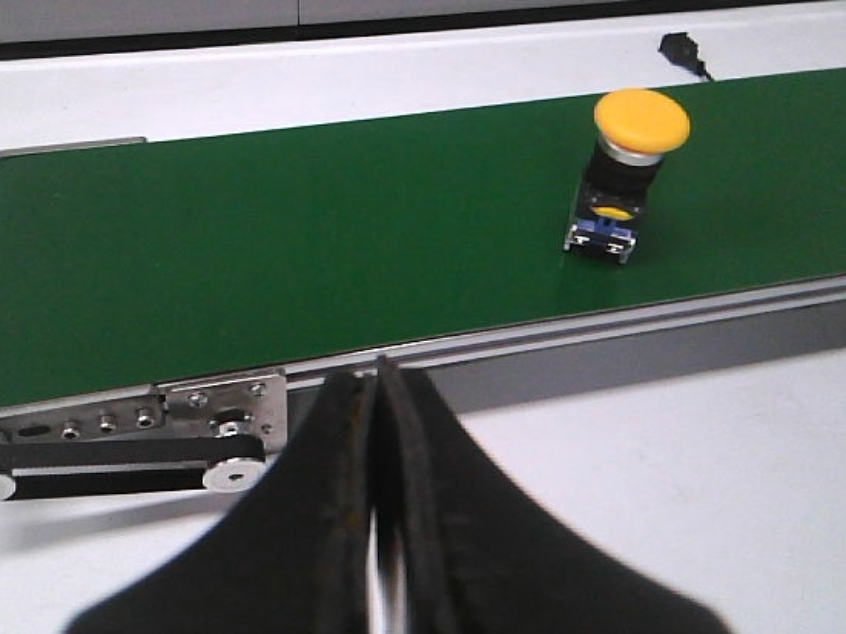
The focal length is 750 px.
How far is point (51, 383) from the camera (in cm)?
30.3
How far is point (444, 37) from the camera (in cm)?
59.4
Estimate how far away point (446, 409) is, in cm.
10.2
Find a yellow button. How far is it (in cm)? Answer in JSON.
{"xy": [641, 120], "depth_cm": 31.9}
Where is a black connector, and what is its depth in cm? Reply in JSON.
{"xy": [679, 49], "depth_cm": 57.7}
